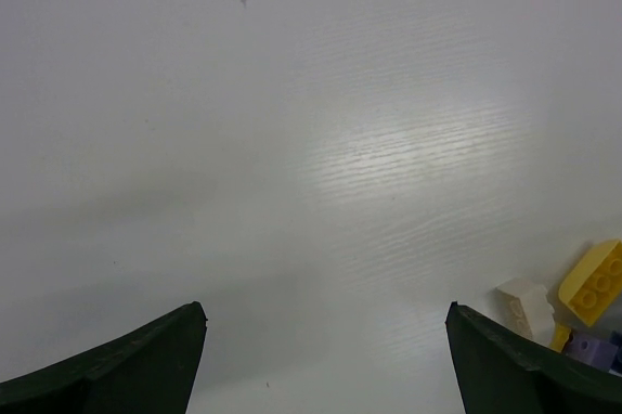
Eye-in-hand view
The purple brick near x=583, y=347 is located 266 millimetres from the end effector's fingertips.
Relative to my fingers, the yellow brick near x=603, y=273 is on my right.
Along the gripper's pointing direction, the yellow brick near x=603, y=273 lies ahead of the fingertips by 116 millimetres.
